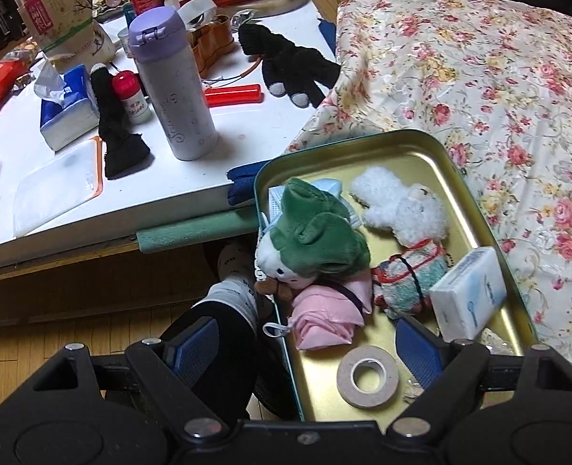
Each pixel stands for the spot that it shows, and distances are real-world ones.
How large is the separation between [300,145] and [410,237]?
15.1 cm

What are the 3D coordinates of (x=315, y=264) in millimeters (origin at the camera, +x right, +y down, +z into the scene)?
(21, 23, 253)

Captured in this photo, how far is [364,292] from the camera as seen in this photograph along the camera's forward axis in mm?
265

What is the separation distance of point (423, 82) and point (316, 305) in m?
0.301

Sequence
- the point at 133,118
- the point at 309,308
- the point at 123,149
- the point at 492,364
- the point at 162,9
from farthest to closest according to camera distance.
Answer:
the point at 133,118
the point at 123,149
the point at 162,9
the point at 309,308
the point at 492,364

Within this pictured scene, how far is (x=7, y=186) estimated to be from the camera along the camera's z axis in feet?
1.500

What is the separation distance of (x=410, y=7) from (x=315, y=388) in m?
0.545

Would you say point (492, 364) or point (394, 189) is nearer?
point (492, 364)

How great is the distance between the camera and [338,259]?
0.825 ft

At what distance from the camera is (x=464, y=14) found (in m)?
0.430

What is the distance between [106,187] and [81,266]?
1.217ft

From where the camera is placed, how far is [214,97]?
46.9 centimetres

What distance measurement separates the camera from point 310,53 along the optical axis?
0.492m

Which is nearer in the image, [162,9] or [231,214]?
[162,9]

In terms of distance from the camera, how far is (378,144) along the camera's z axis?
0.367 metres

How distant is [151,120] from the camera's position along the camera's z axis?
0.476 metres

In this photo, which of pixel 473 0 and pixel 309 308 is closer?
pixel 309 308

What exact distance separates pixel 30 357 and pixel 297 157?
2.332 feet

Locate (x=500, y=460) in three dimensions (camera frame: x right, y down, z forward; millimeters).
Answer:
(37, 40, 44)

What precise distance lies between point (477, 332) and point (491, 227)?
110 millimetres

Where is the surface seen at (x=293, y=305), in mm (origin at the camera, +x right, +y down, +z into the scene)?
(6, 58, 276)

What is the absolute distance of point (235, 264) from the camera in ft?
1.791

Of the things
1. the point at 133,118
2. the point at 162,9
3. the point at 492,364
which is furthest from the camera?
the point at 133,118
